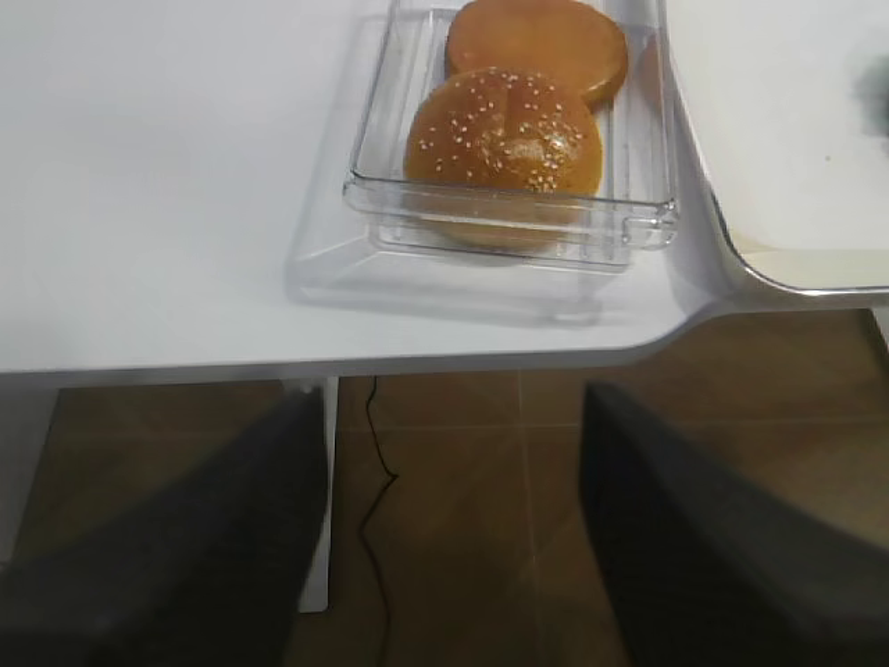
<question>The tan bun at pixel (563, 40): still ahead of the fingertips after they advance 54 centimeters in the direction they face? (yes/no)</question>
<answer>no</answer>
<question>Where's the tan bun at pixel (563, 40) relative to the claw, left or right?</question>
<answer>right</answer>
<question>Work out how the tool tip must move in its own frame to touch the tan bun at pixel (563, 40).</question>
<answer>6.1 centimeters right / 6.7 centimeters up / 27.0 centimeters forward</answer>
